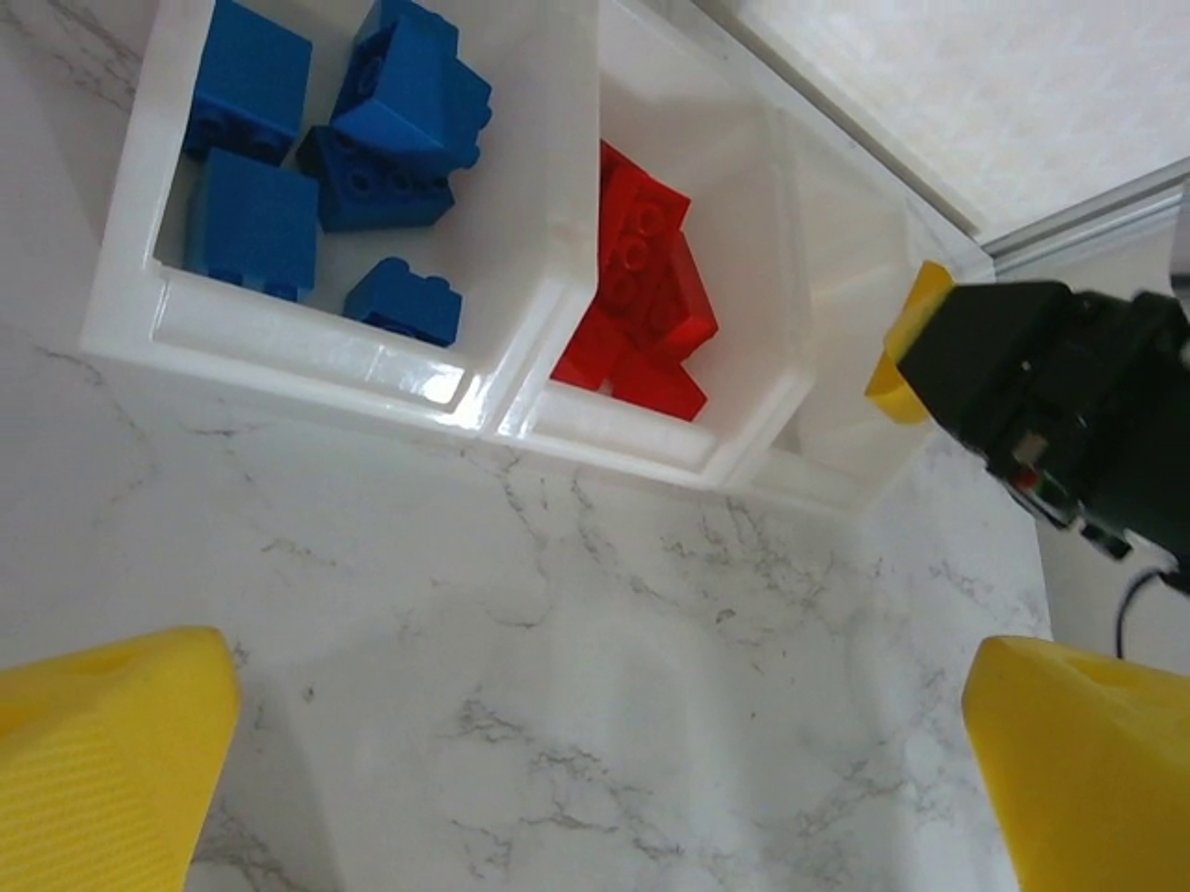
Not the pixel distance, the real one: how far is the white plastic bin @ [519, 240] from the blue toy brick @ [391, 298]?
4.7 cm.

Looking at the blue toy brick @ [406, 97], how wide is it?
4.9 cm.

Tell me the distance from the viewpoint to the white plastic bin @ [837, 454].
41.1 cm.

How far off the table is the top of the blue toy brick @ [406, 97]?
6.4 cm.

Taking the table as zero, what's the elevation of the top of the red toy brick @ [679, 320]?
5.2 cm.

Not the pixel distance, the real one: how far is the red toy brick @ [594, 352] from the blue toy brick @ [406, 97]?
11.9 cm.

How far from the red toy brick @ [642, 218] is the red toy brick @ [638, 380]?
7.2 cm.

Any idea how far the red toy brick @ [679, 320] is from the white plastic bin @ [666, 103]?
10.4 cm.

